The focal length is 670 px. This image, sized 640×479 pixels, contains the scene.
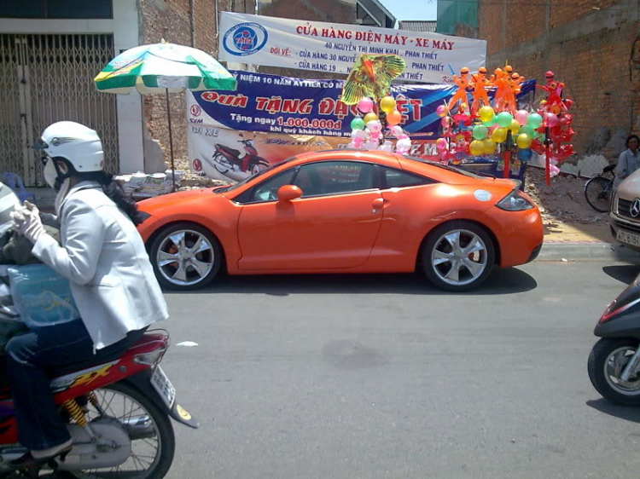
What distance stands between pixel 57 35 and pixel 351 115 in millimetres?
5694

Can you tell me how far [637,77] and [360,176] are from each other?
9608mm

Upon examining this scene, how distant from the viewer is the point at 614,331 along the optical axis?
4.01m

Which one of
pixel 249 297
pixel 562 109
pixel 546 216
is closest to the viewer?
pixel 249 297

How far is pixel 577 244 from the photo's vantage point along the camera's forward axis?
9.08 metres

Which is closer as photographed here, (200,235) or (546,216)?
(200,235)

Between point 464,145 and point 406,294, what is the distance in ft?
12.8

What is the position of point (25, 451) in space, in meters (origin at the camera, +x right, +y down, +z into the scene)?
(-1.29, 0.93, 2.95)

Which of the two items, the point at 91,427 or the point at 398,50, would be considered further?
the point at 398,50

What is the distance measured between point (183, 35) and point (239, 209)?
32.4 feet

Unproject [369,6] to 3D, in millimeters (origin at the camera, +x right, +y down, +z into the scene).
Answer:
(2353, -11192, 32312)

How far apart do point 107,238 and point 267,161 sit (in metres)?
9.11

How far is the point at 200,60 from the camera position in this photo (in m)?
9.34

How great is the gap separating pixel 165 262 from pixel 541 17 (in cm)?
1547

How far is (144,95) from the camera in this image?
41.3ft

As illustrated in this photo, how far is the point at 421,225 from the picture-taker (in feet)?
22.1

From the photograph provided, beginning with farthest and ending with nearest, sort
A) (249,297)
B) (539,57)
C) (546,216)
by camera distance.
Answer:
(539,57)
(546,216)
(249,297)

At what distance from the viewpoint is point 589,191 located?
12.3 meters

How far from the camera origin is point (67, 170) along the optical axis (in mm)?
2949

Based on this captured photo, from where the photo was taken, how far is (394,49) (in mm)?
13172

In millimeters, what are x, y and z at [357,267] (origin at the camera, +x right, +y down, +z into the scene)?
(383, 280, 6797)

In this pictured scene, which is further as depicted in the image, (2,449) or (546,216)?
(546,216)

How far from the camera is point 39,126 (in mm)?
12805
